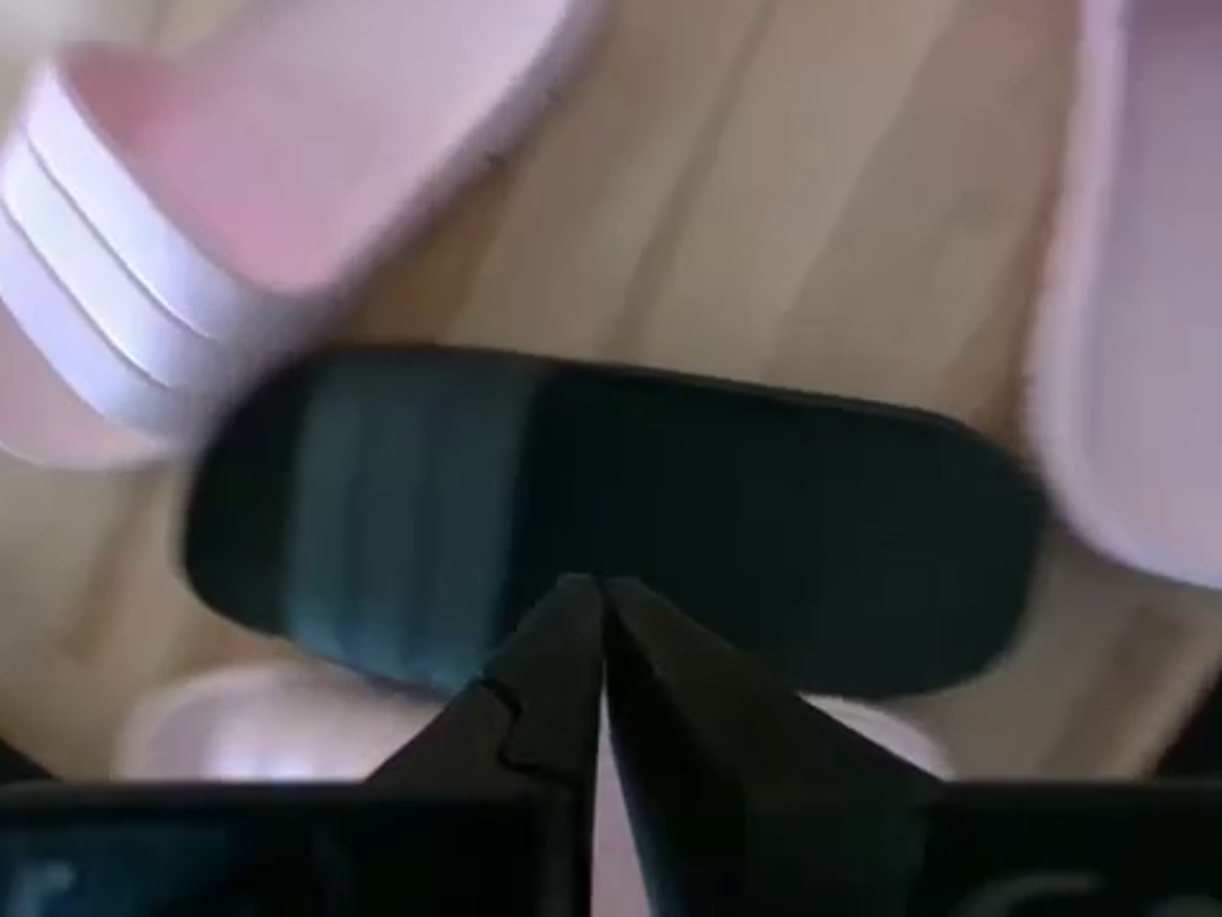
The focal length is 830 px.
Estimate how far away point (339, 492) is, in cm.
22.7
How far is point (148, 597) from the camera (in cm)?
30.4
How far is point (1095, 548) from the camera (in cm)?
22.9
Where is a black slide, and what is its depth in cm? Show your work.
Pixel: (622, 520)
Edge pixels: (192, 488), (1031, 587)
Size in the image = sqrt((1031 - 192)^2 + (587 - 488)^2) = 845 px
Real size: about 23.8 cm
Depth = focal length * real size / size in the image = 830 * 23.8 / 845 = 23.4 cm
